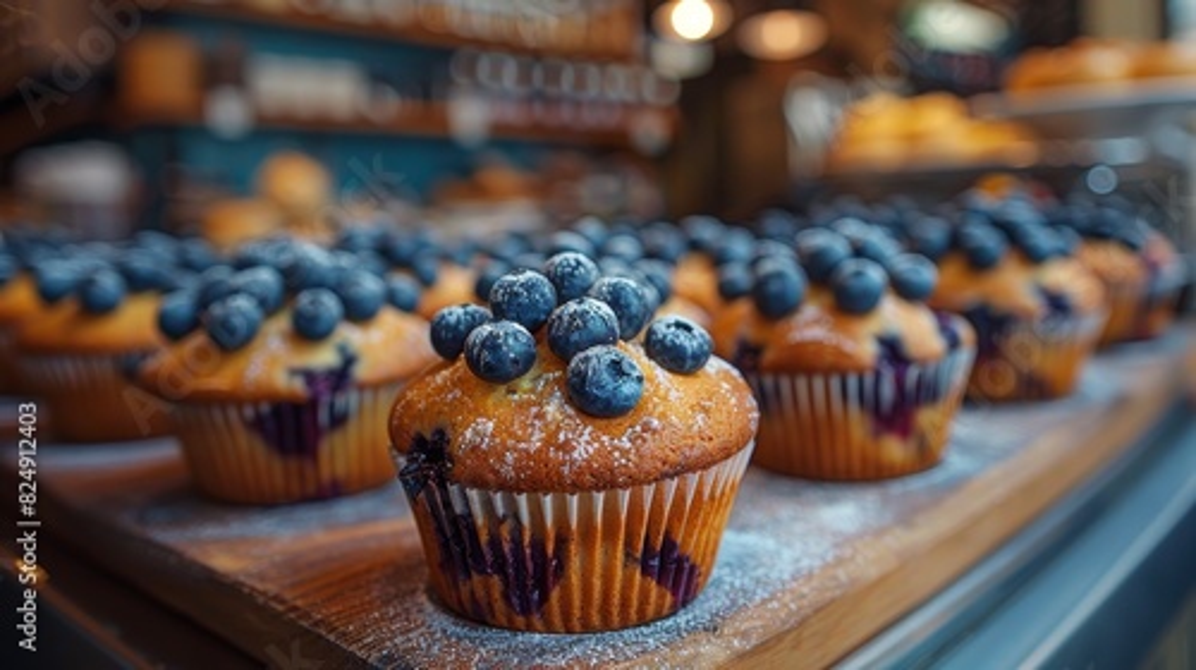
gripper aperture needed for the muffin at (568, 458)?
75 mm
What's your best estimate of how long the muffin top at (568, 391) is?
72 mm
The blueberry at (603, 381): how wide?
16 mm
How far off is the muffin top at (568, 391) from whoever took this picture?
301 mm
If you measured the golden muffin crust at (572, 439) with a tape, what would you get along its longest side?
76 mm
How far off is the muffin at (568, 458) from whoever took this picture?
296 mm
